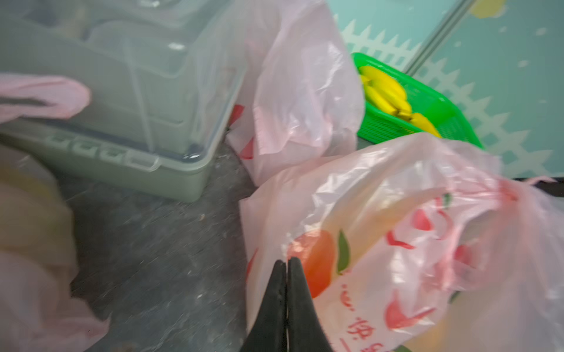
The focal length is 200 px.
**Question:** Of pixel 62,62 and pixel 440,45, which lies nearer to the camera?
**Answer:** pixel 62,62

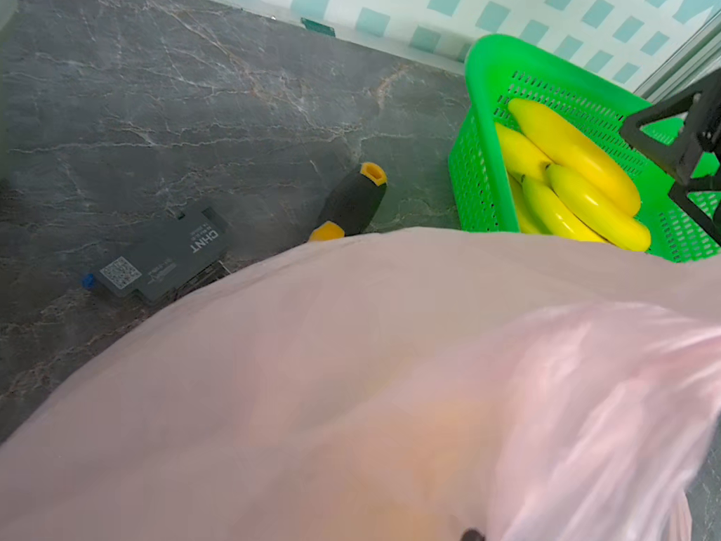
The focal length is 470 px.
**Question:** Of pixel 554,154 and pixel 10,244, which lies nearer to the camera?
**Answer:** pixel 10,244

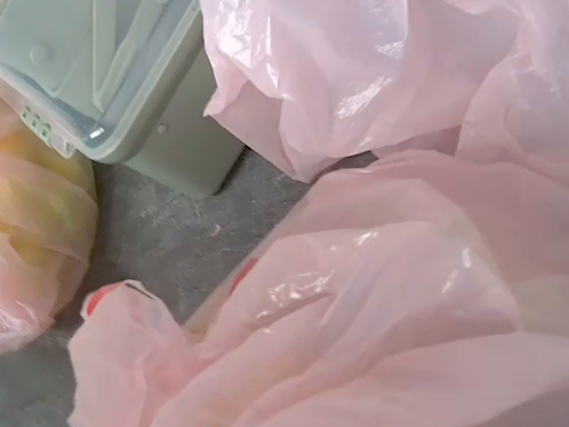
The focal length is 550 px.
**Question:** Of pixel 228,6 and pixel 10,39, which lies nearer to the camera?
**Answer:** pixel 228,6

